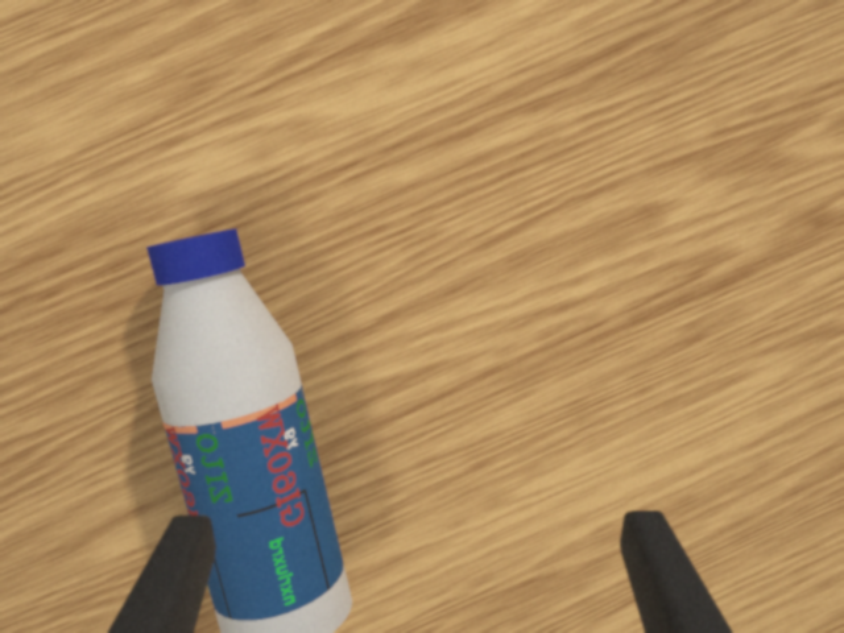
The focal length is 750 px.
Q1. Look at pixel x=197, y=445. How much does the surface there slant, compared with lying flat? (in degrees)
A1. 26

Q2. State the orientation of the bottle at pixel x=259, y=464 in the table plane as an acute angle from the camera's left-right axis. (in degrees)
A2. 79

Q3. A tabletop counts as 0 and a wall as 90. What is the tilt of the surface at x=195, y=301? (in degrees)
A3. 22

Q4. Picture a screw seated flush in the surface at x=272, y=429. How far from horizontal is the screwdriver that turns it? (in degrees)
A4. 55

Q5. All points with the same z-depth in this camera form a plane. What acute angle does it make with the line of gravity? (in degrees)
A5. 78

